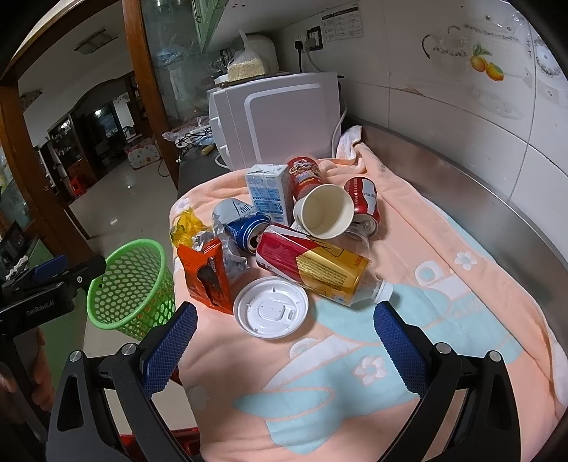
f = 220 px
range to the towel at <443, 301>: 24.6 centimetres
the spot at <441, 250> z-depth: 29.8 centimetres
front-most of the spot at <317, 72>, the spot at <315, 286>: The spot at <315, 286>
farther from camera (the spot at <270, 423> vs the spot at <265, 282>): The spot at <265, 282>
